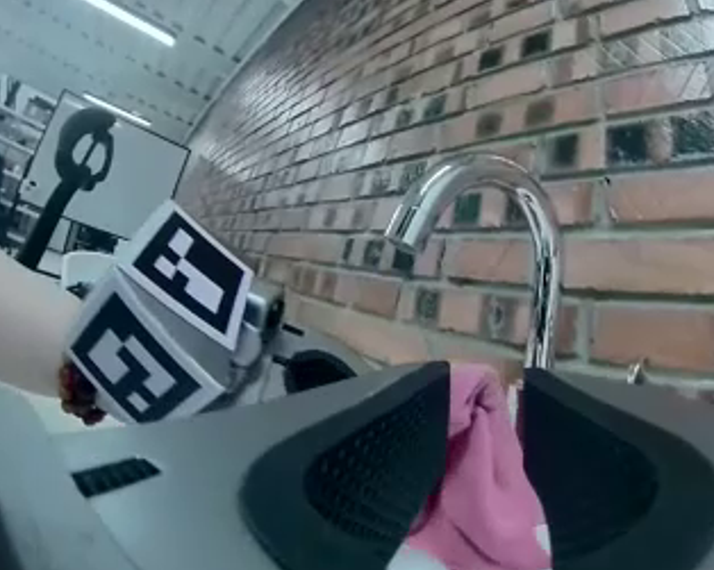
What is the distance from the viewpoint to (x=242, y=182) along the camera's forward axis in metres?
1.30

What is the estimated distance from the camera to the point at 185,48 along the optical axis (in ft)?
10.51

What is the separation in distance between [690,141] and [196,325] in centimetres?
37.6

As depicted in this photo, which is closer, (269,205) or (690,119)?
(690,119)

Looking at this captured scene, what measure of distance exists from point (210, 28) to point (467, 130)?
139.41 inches

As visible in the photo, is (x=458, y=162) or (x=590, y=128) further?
(x=590, y=128)

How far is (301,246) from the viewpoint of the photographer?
2.473ft

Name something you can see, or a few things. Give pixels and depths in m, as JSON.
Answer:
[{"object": "chrome gooseneck faucet", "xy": [544, 269], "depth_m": 0.224}]

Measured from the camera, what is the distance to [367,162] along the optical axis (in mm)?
608

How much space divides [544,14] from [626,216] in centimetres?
33.4

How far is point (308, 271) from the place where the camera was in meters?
0.70

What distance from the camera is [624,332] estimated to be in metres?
0.23

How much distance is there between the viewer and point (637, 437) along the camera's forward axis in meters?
0.06

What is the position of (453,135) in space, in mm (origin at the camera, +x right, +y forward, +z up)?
(126, 436, 208)

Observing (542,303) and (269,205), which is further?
(269,205)

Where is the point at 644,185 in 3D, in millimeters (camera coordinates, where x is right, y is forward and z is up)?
(250, 221, 80)

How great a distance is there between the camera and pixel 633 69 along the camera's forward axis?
0.23 metres

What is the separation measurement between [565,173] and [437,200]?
0.21 meters
